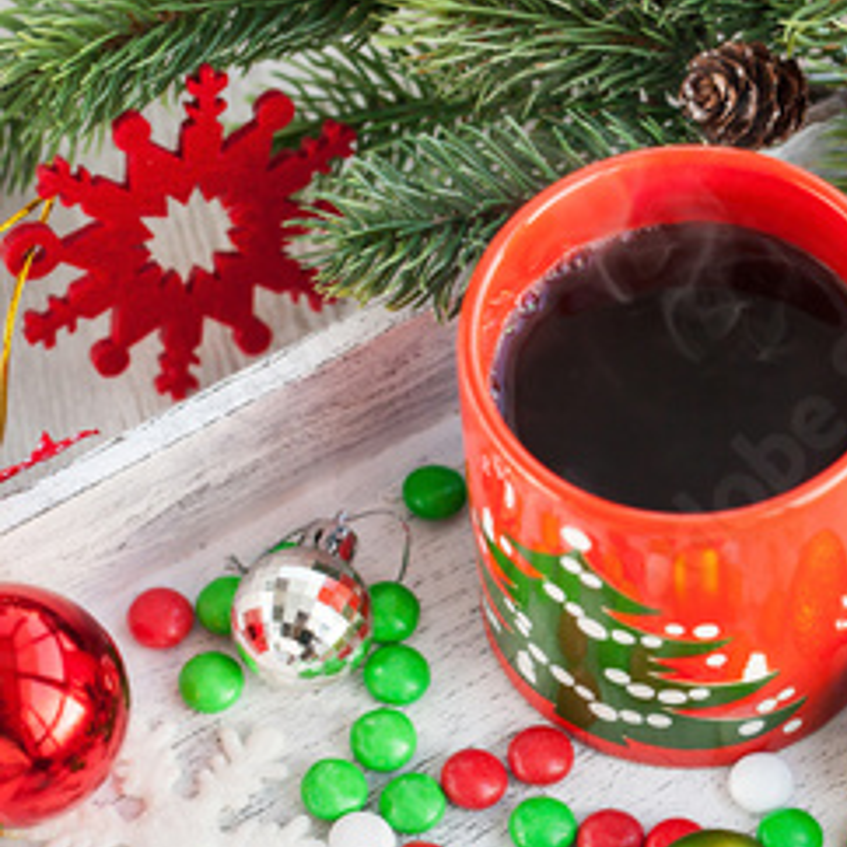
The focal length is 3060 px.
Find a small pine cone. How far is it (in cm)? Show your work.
Position in the image: (743, 96)
Opposite edges: (680, 89), (806, 103)
Size in pixels = √((806 - 680)² + (103 - 89)²) = 127 px
Physical size ≈ 2.6 cm
Distance from the camera = focal length × physical size / size in pixels = 3060 × 2.6 / 127 = 62.6 cm
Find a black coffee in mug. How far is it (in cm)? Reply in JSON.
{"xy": [691, 369], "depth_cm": 59.2}
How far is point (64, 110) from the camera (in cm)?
67.2
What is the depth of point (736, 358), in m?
0.593
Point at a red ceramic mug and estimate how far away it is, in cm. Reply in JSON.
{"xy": [768, 561], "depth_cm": 56.1}
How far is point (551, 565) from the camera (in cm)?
57.5
